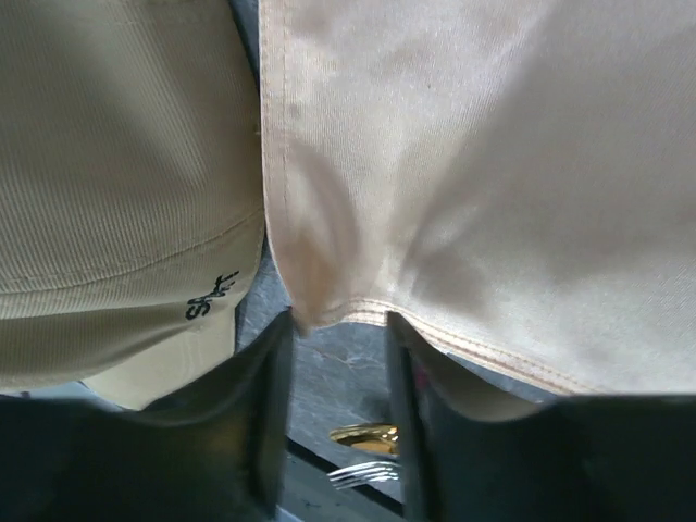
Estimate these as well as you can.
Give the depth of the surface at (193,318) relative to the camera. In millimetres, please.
It's 184 millimetres away.

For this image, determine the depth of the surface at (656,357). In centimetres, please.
Somewhere near 13.1 centimetres.

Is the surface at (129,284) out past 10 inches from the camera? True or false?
False

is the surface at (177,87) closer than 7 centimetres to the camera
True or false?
False

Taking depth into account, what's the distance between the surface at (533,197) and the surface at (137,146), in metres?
0.108 metres or so.

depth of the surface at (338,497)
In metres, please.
Somewhere near 0.313 metres.

